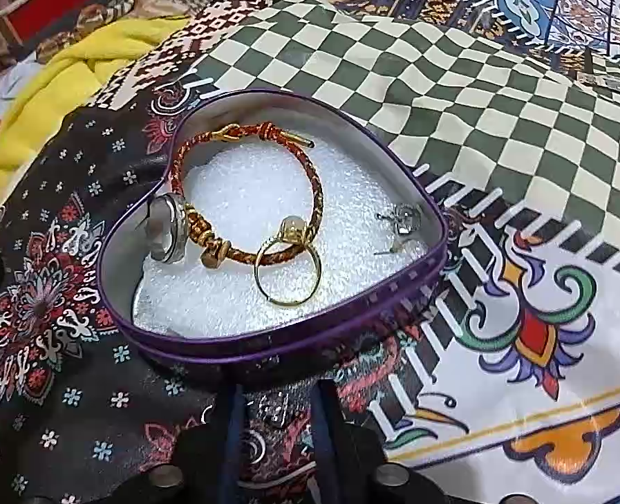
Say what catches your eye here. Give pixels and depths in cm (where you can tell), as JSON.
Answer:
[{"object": "plain gold ring", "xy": [287, 276]}, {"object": "chunky silver ring", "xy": [166, 231]}, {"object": "heart-shaped purple tin", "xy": [284, 348], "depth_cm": 10.4}, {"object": "patchwork quilt", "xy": [526, 144], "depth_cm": 14.4}, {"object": "red-and-gold braided bracelet", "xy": [249, 193]}]

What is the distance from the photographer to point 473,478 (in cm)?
10.1

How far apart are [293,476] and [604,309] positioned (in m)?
0.105

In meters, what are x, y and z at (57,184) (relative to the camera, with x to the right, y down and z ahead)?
(-0.127, -0.037, 0.189)

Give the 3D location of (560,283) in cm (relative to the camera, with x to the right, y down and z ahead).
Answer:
(7.9, 0.8, 11.8)

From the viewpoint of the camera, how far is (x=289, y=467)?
0.108 m

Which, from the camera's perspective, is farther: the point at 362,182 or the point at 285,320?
the point at 362,182

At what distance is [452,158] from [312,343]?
90 mm

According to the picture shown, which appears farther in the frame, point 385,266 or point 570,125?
point 570,125

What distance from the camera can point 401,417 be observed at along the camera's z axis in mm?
115

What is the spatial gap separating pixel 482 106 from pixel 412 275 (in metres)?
0.098

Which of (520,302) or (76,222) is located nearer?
(520,302)

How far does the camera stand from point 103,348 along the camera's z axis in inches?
5.18

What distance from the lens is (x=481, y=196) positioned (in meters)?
0.140

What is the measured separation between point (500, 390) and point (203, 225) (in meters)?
0.102

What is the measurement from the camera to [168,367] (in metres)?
0.127

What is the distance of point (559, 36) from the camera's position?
334mm

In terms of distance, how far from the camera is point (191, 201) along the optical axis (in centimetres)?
13.2
